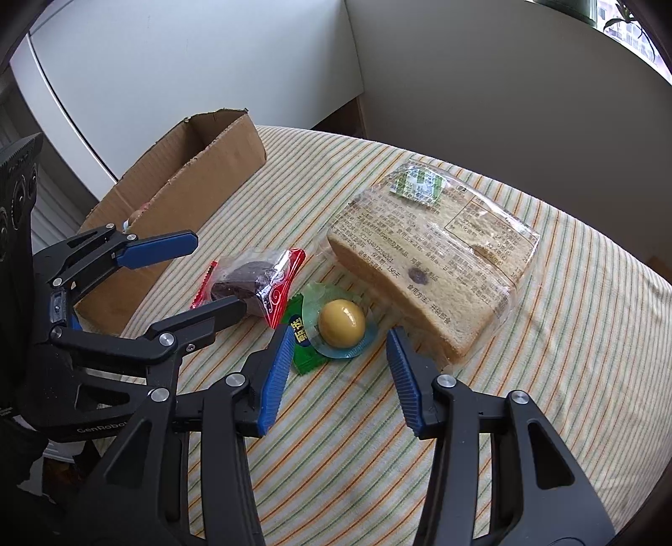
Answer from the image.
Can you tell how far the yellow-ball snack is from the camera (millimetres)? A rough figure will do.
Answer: 133mm
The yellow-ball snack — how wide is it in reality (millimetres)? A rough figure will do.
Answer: 26mm
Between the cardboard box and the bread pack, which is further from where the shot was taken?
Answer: the cardboard box
